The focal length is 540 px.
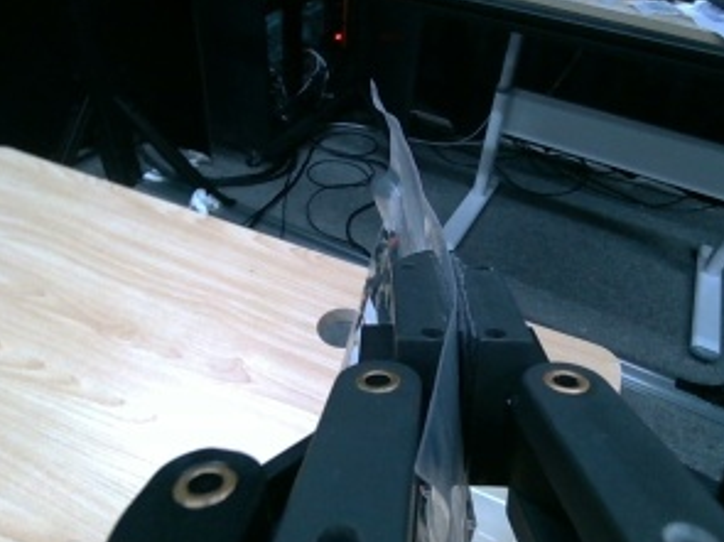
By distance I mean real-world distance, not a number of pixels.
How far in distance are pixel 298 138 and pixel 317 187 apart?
0.215 m

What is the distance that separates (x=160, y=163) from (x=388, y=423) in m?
1.786

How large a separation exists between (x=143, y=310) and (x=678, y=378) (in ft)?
3.968

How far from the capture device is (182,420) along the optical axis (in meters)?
0.423

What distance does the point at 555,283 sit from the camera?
4.795ft

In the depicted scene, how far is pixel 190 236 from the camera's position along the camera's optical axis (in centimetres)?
58.8

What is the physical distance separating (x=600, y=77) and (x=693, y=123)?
275 mm

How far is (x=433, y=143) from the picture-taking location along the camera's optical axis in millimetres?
1993

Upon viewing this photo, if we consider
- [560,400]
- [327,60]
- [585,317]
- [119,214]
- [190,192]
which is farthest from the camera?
[327,60]

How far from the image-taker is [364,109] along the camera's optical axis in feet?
6.746

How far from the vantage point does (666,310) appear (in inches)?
55.22

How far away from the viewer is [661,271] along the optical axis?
5.009 feet

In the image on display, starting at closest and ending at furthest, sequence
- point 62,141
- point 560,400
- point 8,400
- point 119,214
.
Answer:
1. point 560,400
2. point 8,400
3. point 119,214
4. point 62,141

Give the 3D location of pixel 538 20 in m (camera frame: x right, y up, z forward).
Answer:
(0.329, 0.465, 0.973)

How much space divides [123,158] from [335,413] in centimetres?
174.4

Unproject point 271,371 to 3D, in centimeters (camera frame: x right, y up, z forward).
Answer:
(-7.7, -8.6, 46.1)

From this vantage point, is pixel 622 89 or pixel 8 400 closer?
pixel 8 400

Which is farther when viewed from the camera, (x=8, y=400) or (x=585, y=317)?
(x=585, y=317)

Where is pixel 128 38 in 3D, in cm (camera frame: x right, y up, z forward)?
(-62.9, 63.2, 148.4)

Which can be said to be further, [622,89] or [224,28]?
[224,28]

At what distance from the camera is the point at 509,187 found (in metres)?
1.801

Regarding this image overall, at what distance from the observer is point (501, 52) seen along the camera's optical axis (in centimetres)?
173.8

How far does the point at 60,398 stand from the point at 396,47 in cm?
140.2
